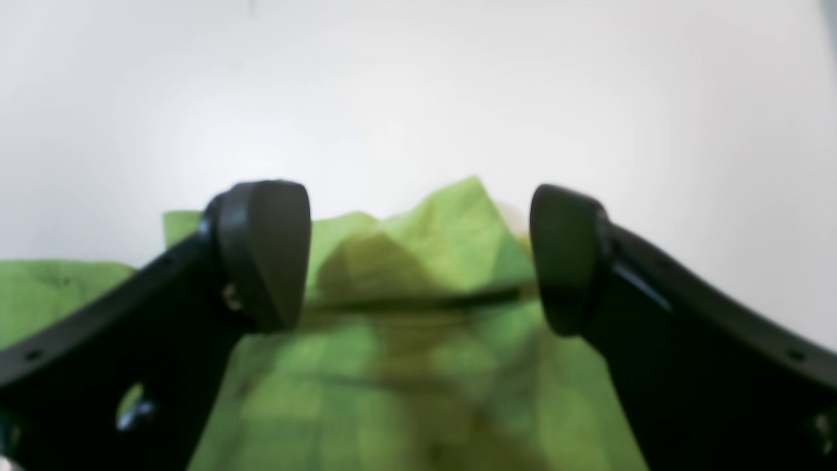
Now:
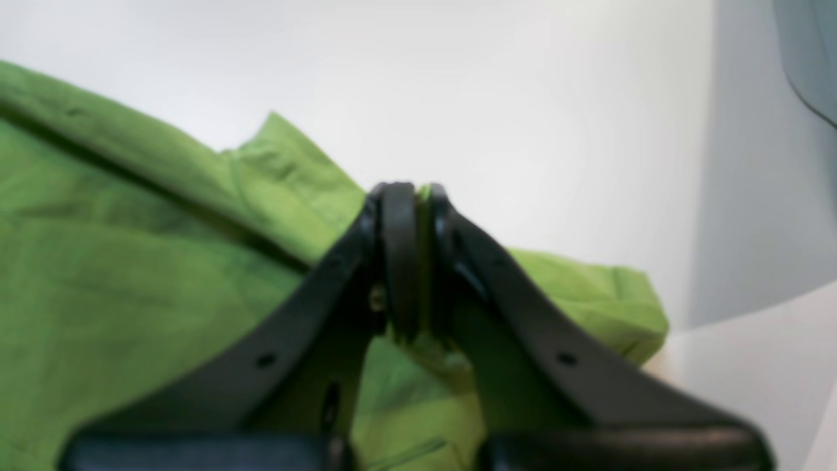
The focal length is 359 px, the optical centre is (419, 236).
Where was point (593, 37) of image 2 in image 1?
[650, 88]
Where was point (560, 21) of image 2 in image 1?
[594, 76]
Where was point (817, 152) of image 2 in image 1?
out of view
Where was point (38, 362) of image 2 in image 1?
out of view
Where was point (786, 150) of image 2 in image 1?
out of view
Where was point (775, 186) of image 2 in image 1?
out of view
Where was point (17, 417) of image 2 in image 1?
out of view
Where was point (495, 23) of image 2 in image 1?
[500, 107]
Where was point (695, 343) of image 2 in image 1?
out of view
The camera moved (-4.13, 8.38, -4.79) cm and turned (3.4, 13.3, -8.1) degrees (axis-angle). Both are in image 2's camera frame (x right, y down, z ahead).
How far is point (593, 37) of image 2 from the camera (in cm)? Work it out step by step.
Match in image 1: (650, 88)
Lens distortion: small
With the camera's turn undone = (650, 88) rotated by (-3.4, -13.3, 8.1) degrees = (557, 151)
Parallax in y = 151 - 37 = 114 px
Pixels from centre = 151 - 236 = -85 px
Depth = (focal length × move down - pixels from centre × move ahead) / parallax = (359 × 8.38 - (-85) × (-4.79)) / 114 = (3008.42 - 407.15) / 114 = 2601.27 / 114 = 22.8 cm
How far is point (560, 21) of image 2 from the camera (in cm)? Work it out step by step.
Match in image 1: (594, 76)
Lens distortion: small
With the camera's turn undone = (594, 76) rotated by (-3.4, -13.3, 8.1) degrees = (514, 131)
Parallax in y = 131 - 21 = 110 px
Pixels from centre = 131 - 236 = -105 px
Depth = (focal length × move down - pixels from centre × move ahead) / parallax = (359 × 8.38 - (-105) × (-4.79)) / 110 = (3008.42 - 502.95) / 110 = 2505.47 / 110 = 22.8 cm
